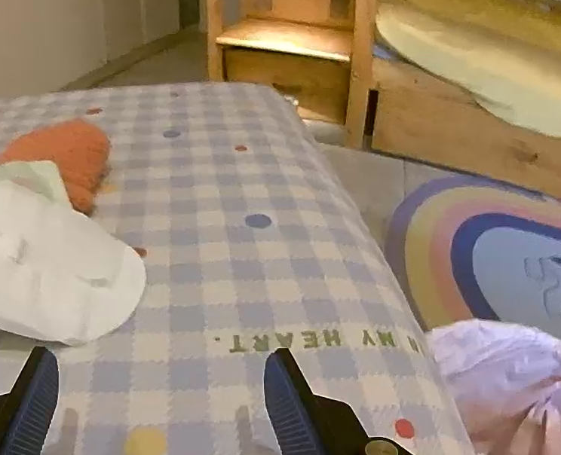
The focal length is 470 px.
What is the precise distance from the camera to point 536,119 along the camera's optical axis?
3.772 feet

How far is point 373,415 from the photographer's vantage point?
0.165 meters

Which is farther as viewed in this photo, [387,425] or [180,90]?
[180,90]

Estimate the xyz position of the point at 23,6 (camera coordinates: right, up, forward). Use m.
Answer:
(-0.786, 0.743, 1.220)

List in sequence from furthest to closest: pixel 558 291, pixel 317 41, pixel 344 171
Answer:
pixel 317 41 > pixel 344 171 > pixel 558 291

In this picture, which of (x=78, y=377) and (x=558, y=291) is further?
(x=558, y=291)

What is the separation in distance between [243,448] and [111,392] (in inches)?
2.14

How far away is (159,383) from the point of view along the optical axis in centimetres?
16.5

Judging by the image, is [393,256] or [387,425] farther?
[393,256]

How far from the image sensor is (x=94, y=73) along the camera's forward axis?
172.2cm

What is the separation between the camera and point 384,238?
3.307 ft

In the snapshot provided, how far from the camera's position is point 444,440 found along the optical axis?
162 millimetres

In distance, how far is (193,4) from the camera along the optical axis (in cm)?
247.4

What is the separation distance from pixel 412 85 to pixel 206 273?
1.155 meters

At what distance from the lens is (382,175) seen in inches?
49.12

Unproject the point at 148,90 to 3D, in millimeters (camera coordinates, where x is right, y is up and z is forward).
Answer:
(-129, 141, 446)

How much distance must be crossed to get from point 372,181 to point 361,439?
1.168m

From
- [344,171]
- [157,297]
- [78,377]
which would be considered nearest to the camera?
[78,377]

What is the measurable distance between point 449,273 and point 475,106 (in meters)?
0.537

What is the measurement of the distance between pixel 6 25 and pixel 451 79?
4.337 feet

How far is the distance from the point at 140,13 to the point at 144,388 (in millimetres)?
2173

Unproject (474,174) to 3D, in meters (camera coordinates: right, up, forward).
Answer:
(0.592, 0.158, 1.310)

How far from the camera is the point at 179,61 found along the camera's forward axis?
2069 millimetres
